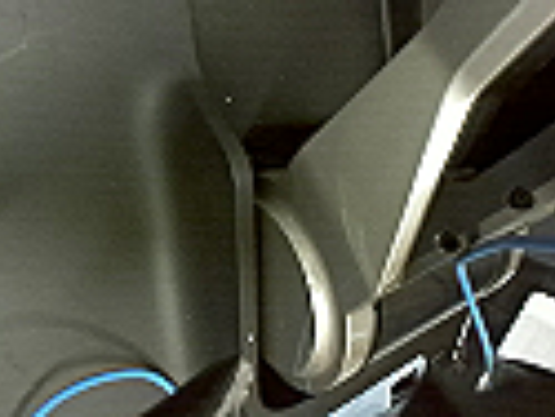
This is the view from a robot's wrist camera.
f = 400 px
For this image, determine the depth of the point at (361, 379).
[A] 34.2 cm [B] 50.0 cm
[A]
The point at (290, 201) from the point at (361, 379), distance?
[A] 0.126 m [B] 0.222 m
[B]
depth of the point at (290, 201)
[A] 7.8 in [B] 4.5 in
[A]
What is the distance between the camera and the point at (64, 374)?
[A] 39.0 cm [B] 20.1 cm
[B]
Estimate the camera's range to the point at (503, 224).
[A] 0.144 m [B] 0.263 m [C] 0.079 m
[A]
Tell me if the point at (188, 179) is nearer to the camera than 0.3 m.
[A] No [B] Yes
[B]
